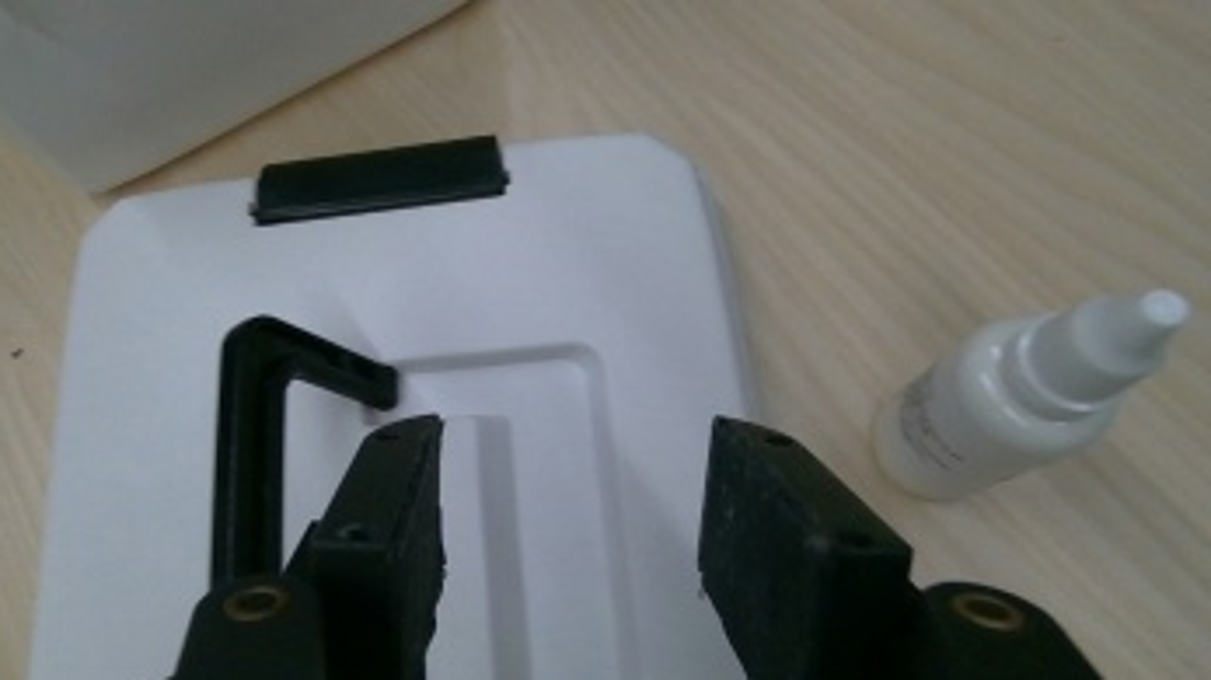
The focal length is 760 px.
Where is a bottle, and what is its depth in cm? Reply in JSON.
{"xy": [1017, 395], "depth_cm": 14.7}
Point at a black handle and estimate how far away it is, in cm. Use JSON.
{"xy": [256, 434], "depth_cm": 14.5}
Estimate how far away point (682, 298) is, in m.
0.19
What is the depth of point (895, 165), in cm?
22.5
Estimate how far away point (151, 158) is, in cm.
23.5
